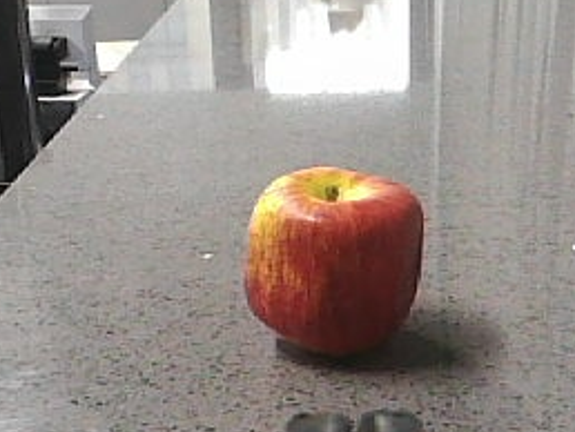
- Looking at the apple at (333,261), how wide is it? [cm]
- 6.8cm
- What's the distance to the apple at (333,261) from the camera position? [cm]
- 40.7cm
